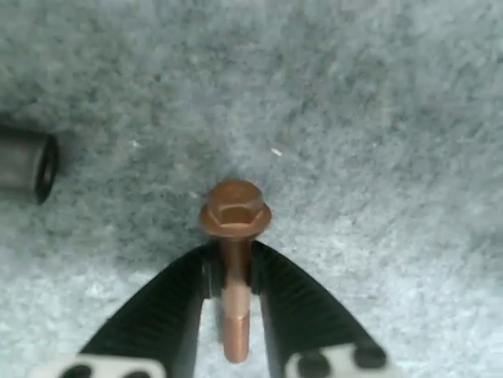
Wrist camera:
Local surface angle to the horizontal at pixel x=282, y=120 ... 0°
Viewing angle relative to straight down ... 29°
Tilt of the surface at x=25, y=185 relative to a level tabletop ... 12°
